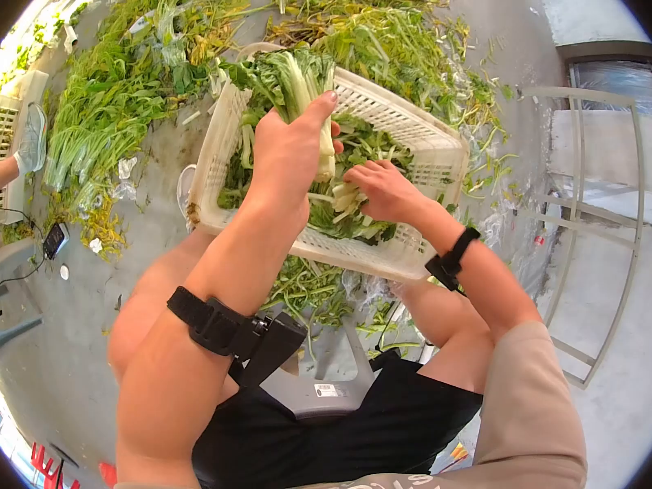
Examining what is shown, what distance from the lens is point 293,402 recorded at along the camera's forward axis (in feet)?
1.296

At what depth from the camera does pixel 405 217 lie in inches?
15.73

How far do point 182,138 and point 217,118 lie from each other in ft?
1.138

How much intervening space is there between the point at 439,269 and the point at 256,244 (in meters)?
0.329

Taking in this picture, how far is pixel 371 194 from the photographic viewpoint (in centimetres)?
42.2

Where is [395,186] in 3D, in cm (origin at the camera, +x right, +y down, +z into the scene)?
(11.8, -9.8, 40.6)

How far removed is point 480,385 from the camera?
301mm

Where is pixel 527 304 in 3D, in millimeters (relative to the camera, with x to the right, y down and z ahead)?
(280, 83, 257)

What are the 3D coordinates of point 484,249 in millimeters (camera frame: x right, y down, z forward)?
(236, 7, 320)

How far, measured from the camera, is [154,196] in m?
0.607

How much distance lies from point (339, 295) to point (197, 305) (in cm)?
70.9

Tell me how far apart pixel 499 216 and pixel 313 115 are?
111.9cm

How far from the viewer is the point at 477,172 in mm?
892

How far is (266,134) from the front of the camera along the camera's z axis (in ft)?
0.632

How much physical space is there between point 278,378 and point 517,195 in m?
1.322

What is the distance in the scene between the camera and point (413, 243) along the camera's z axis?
62.8 cm

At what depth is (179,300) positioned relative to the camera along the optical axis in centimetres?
15.9
